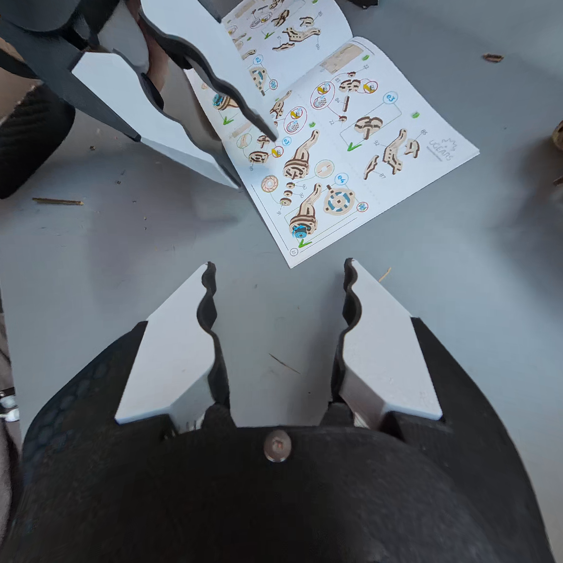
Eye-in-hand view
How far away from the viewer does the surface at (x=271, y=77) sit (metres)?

I'd estimate 0.209 m.

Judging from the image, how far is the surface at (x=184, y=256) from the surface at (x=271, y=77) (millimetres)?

177 mm or so.

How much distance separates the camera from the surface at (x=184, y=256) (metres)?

Somewhere near 0.212 m.

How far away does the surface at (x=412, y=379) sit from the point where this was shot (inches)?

That's 2.7 in.

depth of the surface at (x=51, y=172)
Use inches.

The depth is 12.7 in.

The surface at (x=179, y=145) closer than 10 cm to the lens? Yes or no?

no

